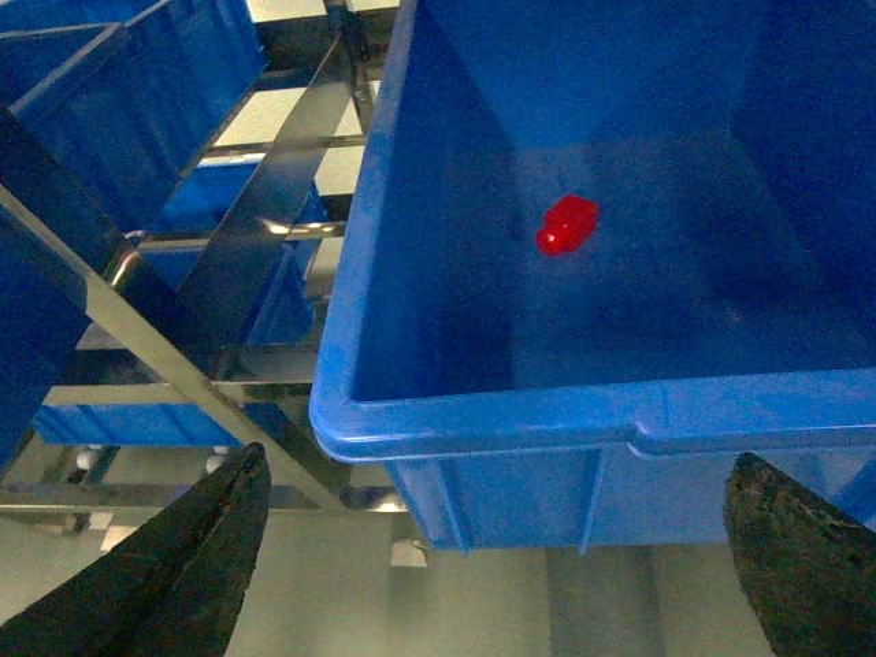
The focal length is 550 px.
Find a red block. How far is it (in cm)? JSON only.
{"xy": [564, 223], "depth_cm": 49.3}
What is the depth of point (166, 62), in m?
0.674
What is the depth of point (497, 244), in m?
0.525
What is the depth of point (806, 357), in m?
0.404
